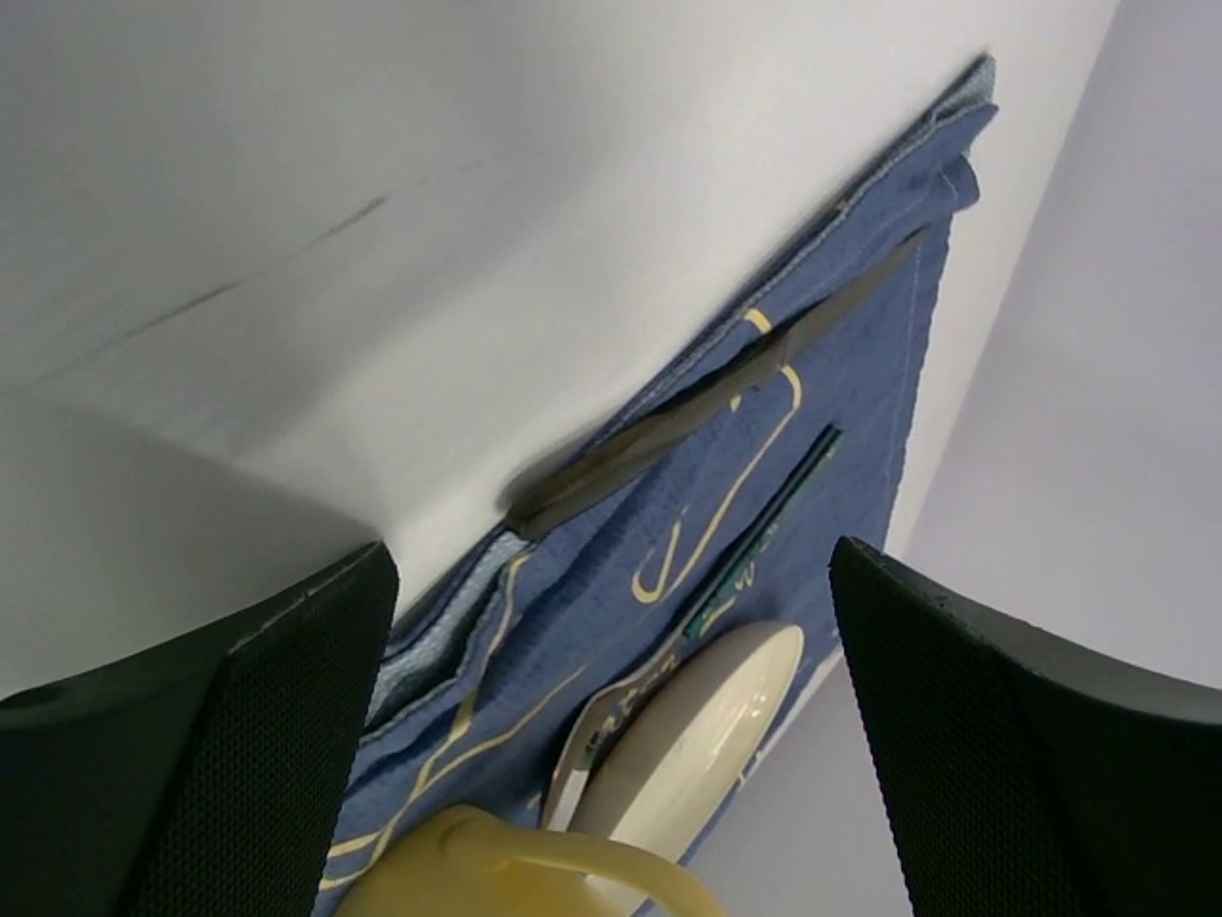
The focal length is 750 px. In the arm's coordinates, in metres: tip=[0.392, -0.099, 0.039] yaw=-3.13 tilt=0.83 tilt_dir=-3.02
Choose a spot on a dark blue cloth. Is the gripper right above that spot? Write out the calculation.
Dark blue cloth: pixel (531, 625)
Going straight down, the gripper lands at: (498, 472)
Offset right in the image ≈ -0.003 m
Offset up in the image ≈ -0.053 m
Image right, in the arm's axes = (cos(yaw), sin(yaw)) = (cos(-3.13), sin(-3.13)) = (-1.000, -0.012)
Image up, in the arm's axes = (-sin(yaw), cos(yaw)) = (0.012, -1.000)
Move = offset right · image right + offset up · image up = -0.003 · (-1.000, -0.012) + (-0.053) · (0.012, -1.000) = (0.002, 0.053) m
Target = tip + move = (0.392, -0.099) + (0.002, 0.053) = (0.394, -0.046) m
Distance to move = √(0.002² + 0.053²) = 0.053 m
Lined up (within 0.02 m)? 0.053 ≥ 0.02, so no
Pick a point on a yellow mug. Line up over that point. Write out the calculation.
Yellow mug: pixel (464, 864)
Going straight down, the gripper lands at: (498, 472)
Offset right in the image ≈ -0.048 m
Offset up in the image ≈ -0.109 m
Image right, in the arm's axes = (cos(yaw), sin(yaw)) = (cos(-3.13), sin(-3.13)) = (-1.000, -0.012)
Image up, in the arm's axes = (-sin(yaw), cos(yaw)) = (0.012, -1.000)
Move = offset right · image right + offset up · image up = -0.048 · (-1.000, -0.012) + (-0.109) · (0.012, -1.000) = (0.047, 0.110) m
Target = tip + move = (0.392, -0.099) + (0.047, 0.110) = (0.439, 0.011) m
Distance to move = √(0.047² + 0.110²) = 0.120 m
Already lined up (within 0.02 m)? 0.120 ≥ 0.02, so no
